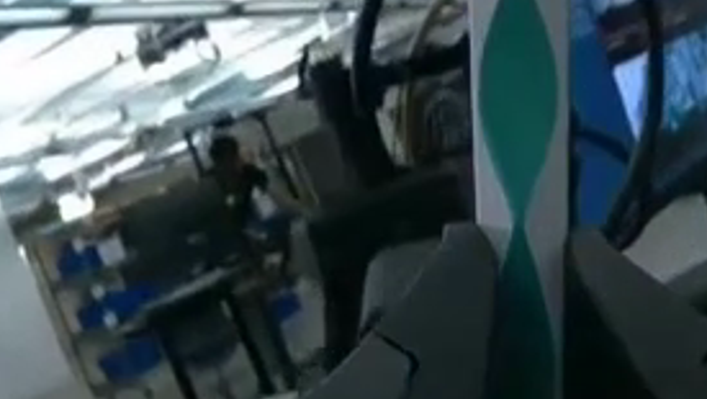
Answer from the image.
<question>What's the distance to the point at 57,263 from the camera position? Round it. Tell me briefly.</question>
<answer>The point at 57,263 sits 545 cm from the camera.</answer>
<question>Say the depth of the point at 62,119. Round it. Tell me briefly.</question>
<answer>The distance from the camera to the point at 62,119 is 534 cm.</answer>
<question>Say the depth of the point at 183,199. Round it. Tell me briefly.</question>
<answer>The point at 183,199 has a depth from the camera of 471 cm.</answer>
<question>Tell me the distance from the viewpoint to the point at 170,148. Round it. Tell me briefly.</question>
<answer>The camera is separated from the point at 170,148 by 533 cm.</answer>
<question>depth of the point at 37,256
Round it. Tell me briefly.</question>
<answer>From the lens, the point at 37,256 is about 545 cm away.</answer>
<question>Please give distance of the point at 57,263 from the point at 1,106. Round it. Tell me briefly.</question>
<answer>The point at 1,106 lies at a distance from the point at 57,263 of about 102 cm.</answer>
